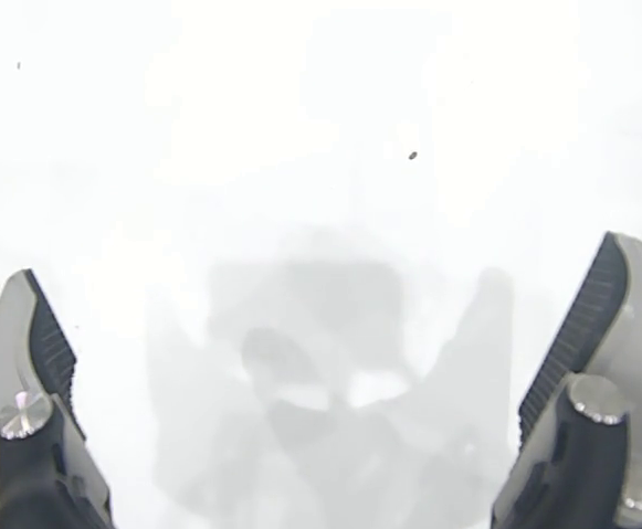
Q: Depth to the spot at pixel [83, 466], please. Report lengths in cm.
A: About 8.4 cm.
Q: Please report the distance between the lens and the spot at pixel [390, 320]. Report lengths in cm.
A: About 18.2 cm.
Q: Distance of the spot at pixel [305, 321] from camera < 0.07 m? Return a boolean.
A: False
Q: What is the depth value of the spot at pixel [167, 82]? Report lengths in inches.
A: About 8.1 in.
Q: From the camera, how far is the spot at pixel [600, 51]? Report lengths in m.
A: About 0.195 m.
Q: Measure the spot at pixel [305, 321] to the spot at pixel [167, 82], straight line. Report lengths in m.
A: About 0.111 m.
